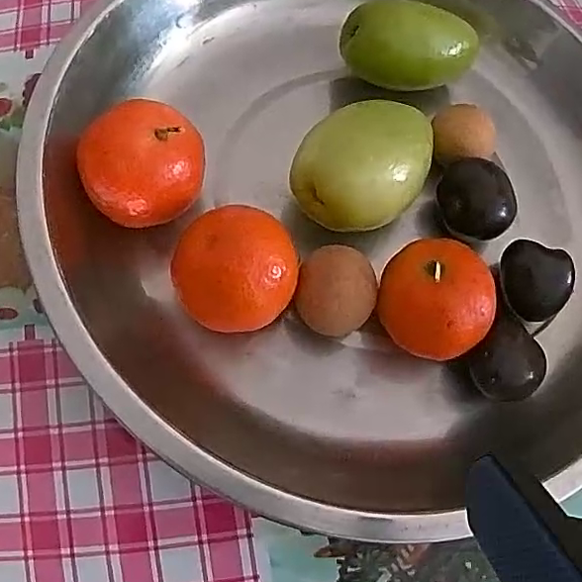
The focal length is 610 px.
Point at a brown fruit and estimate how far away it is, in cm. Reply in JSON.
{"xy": [334, 302], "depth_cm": 16.9}
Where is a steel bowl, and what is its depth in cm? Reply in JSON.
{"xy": [349, 436], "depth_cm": 17.2}
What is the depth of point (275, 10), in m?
0.23
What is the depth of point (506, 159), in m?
0.21
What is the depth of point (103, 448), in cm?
17.2
